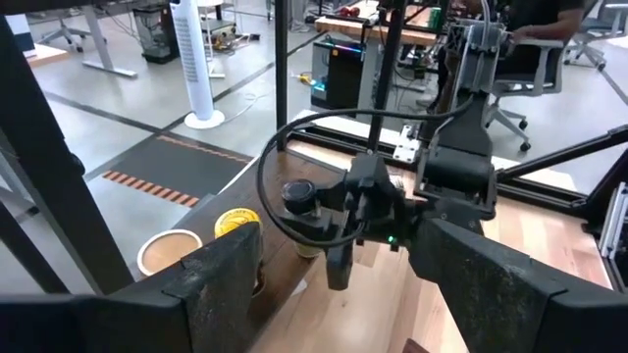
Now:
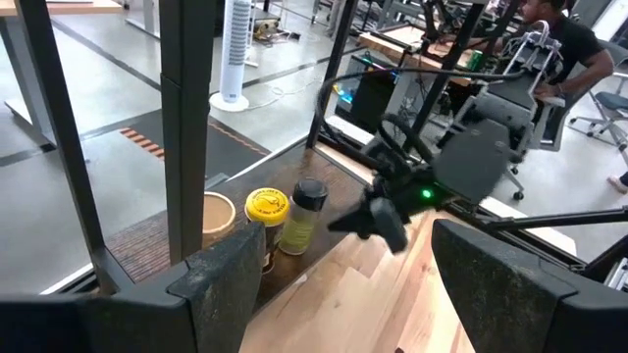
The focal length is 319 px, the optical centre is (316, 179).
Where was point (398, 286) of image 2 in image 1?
[403, 268]
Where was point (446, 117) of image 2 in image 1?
[423, 80]
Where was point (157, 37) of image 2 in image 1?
[117, 72]
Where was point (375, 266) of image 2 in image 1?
[375, 252]
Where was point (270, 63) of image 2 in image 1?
[236, 70]
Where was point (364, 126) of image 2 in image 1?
[343, 109]
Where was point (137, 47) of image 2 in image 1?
[101, 87]
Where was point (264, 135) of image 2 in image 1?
[246, 144]
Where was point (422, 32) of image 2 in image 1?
[376, 3]
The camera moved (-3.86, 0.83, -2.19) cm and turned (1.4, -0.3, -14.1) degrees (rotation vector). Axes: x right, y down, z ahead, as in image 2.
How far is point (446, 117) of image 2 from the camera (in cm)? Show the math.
In image 1: (423, 80)
Lens distortion: small
Corrected for the turn = (423, 80) rotated by (-1.4, 0.3, 14.1) degrees = (444, 117)
Disparity in x = 444 - 446 = -2 px, too small to triangulate
Depth ≈ 332.8 cm
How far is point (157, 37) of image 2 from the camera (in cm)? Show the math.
In image 1: (117, 72)
Lens distortion: small
Corrected for the turn = (117, 72) rotated by (-1.4, 0.3, 14.1) degrees = (152, 37)
Disparity in x = 152 - 157 = -5 px, too small to triangulate
Depth ≈ 333.2 cm
